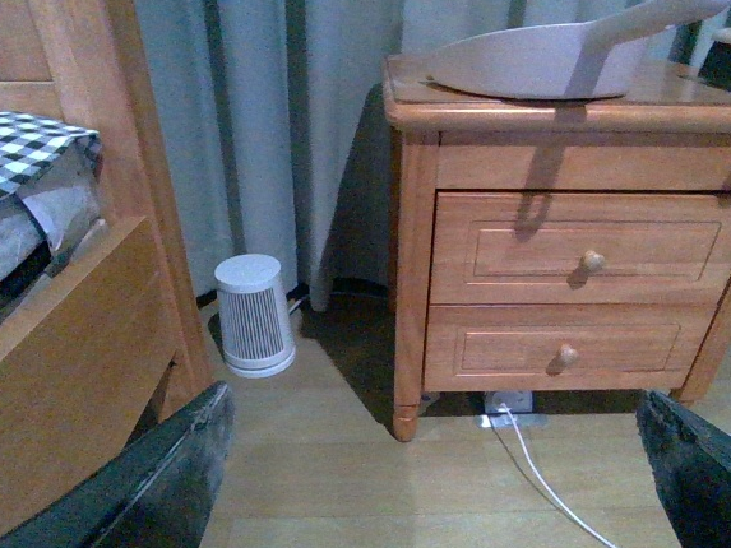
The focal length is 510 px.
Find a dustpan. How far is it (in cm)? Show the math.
Location: (542, 59)
Opposite edges: (573, 23), (591, 98)
Size in the image = √((591 − 573)² + (98 − 23)²) = 77 px
Real size ≈ 7.2 cm
Distance = focal length × real size / size in the image = 510 × 7.2 / 77 = 47.7 cm
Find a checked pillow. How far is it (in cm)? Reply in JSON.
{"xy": [27, 144], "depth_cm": 40.6}
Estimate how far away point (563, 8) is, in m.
0.753
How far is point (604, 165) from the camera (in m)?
0.543
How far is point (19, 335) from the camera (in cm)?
34.4
